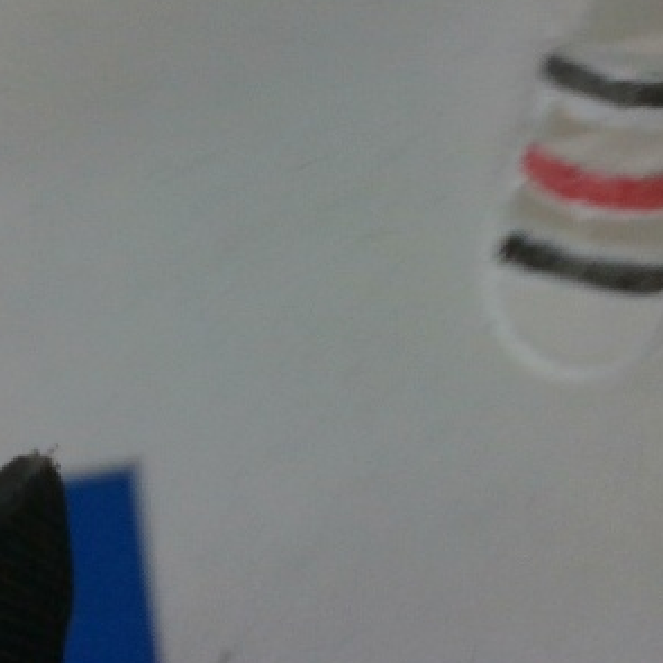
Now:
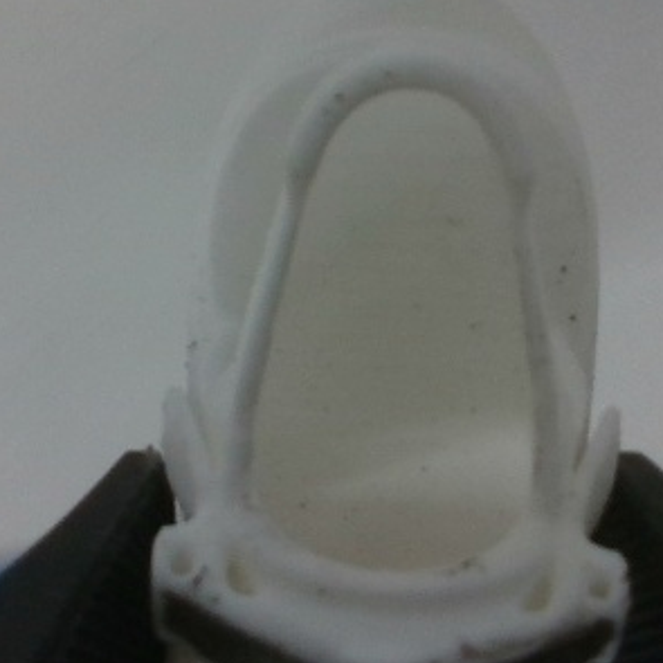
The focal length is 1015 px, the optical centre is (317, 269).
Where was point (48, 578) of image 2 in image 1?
on the gripper
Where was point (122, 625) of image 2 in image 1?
on the gripper
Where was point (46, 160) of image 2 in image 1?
out of view
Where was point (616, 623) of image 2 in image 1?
on the gripper
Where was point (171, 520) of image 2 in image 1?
on the gripper
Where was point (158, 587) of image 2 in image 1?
on the gripper
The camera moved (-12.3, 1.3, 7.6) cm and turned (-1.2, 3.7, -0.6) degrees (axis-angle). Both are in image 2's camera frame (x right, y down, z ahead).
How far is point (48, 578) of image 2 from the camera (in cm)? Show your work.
In image 1: it moves with the camera, so can't triangulate
Depth by eye: about 8.7 cm
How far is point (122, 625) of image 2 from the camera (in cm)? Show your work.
In image 1: it moves with the camera, so can't triangulate
Depth by eye: about 9.5 cm
